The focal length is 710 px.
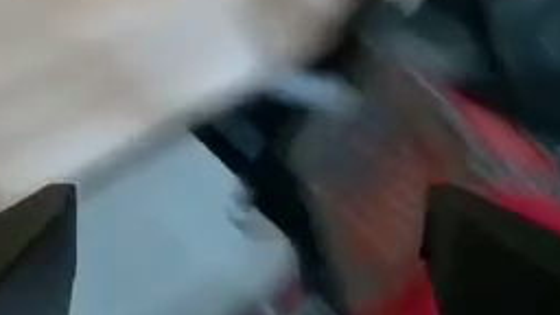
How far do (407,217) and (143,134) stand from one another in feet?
1.164

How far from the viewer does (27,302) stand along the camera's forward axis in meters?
0.081

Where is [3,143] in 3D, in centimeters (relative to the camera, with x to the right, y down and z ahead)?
(-15.9, -0.8, 39.2)

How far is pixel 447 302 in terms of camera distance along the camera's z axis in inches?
4.12

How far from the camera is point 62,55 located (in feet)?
1.238

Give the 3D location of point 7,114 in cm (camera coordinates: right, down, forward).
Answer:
(-15.0, -2.3, 37.6)

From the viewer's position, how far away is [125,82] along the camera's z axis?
449mm

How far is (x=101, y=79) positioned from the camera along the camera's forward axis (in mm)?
425

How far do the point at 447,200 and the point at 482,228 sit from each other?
0.012m

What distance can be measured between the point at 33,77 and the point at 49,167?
0.099m

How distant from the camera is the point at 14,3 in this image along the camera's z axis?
0.317 meters

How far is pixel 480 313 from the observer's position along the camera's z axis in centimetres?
9.6

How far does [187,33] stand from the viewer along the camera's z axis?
46.9cm

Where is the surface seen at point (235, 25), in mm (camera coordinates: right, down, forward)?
(-33, -97, 514)

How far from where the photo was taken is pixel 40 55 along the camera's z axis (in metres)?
0.361

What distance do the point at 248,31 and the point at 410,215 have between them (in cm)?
36.2
